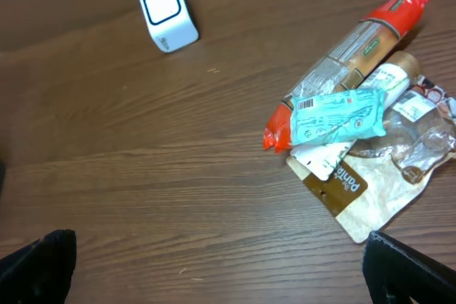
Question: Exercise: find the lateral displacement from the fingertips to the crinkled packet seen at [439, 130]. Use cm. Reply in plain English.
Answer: The lateral move that lines the hand up with the crinkled packet seen at [439, 130] is 27.5 centimeters to the right.

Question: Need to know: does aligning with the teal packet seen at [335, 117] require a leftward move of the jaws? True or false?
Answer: False.

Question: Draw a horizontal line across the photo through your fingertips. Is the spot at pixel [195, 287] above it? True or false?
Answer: False.

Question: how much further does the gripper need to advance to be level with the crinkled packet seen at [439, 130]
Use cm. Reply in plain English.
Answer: Along where the gripper points, the separation between its tips and the crinkled packet seen at [439, 130] is 27.0 centimeters.

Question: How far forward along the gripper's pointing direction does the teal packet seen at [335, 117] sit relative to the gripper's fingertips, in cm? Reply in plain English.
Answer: The approach depth from the fingertips to the teal packet seen at [335, 117] is about 30.3 centimeters.

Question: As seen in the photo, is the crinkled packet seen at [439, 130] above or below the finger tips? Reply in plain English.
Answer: In the photo, the crinkled packet seen at [439, 130] is above the finger tips.

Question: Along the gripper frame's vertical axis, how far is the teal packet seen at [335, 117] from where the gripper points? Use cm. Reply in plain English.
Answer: For the arm to point straight at the teal packet seen at [335, 117], its up/down shift in the gripper frame is 6.9 centimeters down.

